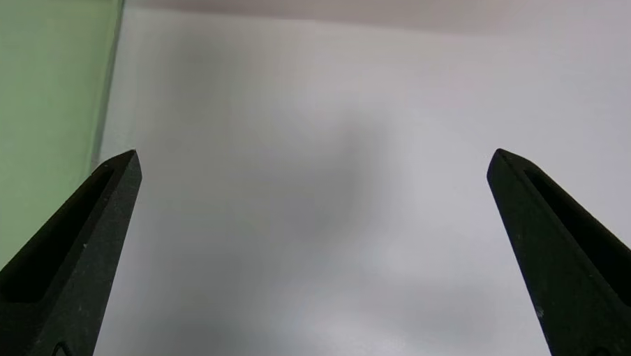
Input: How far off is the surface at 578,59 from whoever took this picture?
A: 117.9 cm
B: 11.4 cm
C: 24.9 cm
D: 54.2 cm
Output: C
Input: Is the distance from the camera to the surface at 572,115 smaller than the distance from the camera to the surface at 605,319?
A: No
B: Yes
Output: A
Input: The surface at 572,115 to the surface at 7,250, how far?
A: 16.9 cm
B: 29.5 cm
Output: B
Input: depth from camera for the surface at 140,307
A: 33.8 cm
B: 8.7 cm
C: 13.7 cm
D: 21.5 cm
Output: D
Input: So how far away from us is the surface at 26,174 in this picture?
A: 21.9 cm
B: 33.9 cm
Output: A
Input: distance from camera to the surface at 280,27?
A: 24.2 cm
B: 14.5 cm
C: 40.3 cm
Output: A
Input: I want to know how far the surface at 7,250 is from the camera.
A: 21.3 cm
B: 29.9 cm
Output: A
